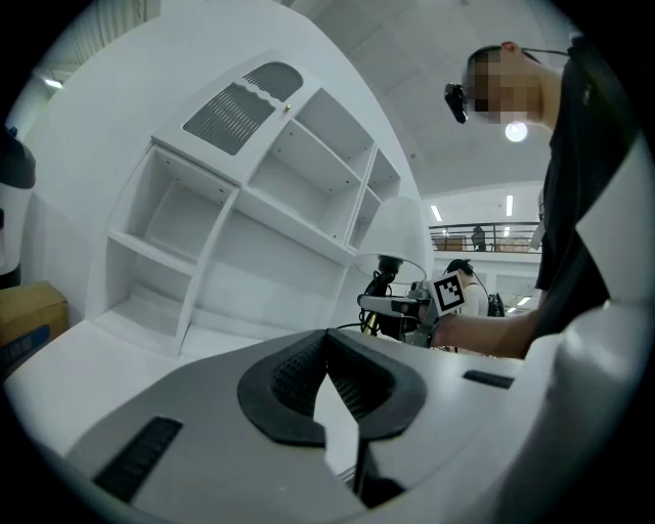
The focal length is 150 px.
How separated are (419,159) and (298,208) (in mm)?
5076

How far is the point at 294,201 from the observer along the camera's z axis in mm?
711

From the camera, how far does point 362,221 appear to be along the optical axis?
0.958 metres

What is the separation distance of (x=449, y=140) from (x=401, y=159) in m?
3.571

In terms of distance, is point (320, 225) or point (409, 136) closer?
point (320, 225)

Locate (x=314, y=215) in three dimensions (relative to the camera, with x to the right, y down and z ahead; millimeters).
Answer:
(-65, -227, 780)

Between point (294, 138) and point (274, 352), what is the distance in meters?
0.688

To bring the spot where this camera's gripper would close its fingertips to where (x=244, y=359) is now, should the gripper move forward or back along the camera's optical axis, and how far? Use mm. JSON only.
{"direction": "back", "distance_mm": 44}

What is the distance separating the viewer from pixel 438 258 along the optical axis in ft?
13.136

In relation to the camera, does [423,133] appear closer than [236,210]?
No

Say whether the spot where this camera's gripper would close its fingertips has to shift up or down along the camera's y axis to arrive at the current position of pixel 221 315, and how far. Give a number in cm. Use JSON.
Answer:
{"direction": "down", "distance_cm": 18.0}

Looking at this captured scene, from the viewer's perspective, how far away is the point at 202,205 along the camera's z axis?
476 mm

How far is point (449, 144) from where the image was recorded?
2.920 metres

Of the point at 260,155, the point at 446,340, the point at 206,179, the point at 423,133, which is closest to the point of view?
the point at 446,340

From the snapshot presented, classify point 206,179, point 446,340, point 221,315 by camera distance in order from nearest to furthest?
point 446,340, point 206,179, point 221,315

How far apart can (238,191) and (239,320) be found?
51.7 centimetres

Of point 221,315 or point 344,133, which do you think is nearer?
point 221,315

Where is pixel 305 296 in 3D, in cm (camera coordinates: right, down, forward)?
(-11.2, 19.2, 78.2)

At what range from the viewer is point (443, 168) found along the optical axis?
3.494 m

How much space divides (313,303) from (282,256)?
1.003ft

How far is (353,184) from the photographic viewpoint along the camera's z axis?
0.674 meters

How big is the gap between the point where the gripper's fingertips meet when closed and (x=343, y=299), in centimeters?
79.9

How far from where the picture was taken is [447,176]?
11.627 ft

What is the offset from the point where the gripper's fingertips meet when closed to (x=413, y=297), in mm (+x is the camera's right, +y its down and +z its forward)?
(158, 20, 159)

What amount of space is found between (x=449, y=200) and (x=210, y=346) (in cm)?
577.4

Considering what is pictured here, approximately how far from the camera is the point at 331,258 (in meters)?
0.835

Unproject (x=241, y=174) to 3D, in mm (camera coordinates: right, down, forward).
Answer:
(-232, -229, 354)
